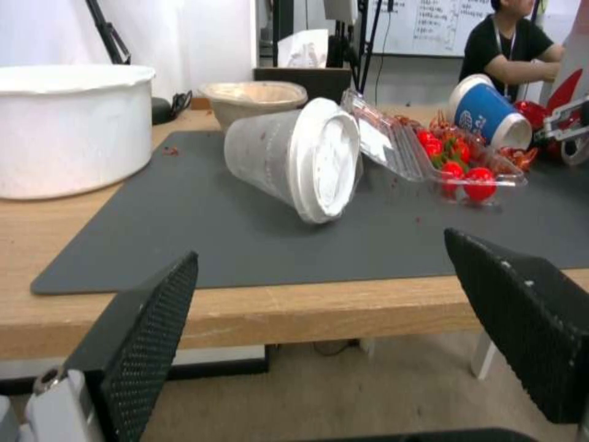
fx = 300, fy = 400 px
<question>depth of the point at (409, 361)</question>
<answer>1.168 m</answer>
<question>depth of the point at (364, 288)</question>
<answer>0.221 m</answer>
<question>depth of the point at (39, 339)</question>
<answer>0.195 m</answer>
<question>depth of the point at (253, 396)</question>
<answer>1.032 m</answer>
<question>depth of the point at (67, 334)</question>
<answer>0.195 m</answer>
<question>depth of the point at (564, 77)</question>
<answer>0.556 m</answer>
